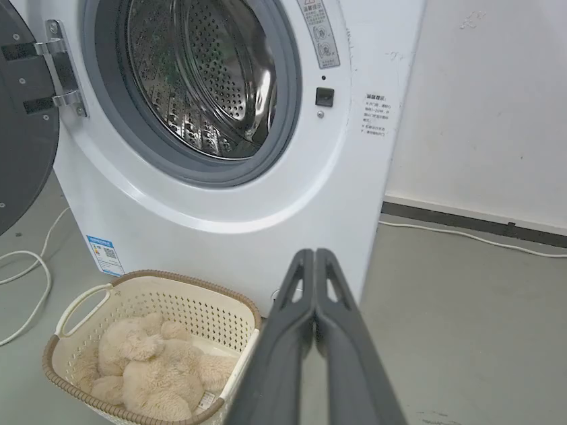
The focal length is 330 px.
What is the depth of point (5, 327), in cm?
68.0
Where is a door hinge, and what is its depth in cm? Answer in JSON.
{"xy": [52, 49], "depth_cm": 46.6}
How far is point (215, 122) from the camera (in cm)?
56.1
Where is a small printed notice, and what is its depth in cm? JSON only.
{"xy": [378, 108], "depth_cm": 38.4}
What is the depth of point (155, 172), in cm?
56.8
